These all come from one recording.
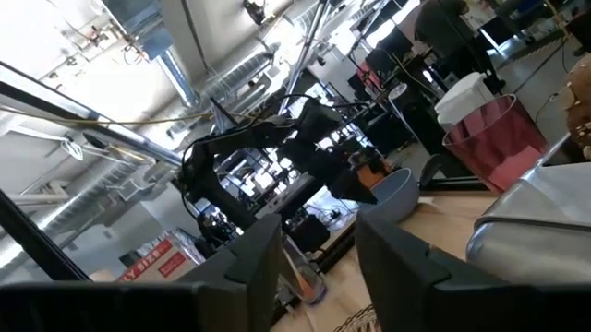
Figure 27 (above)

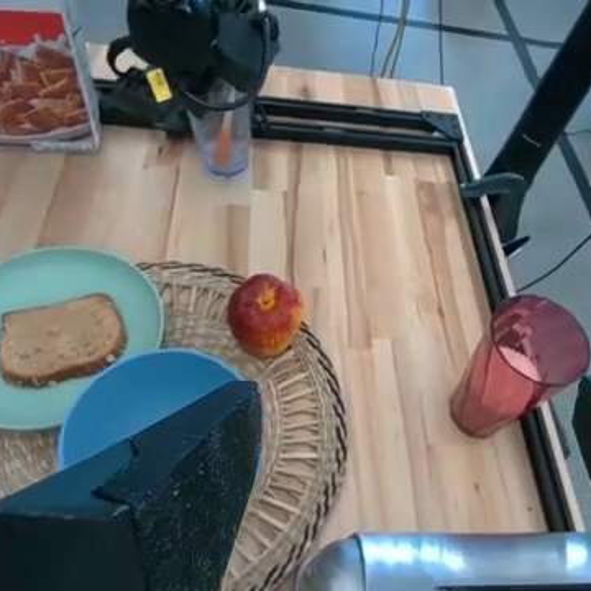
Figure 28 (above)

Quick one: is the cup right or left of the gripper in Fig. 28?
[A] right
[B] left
A
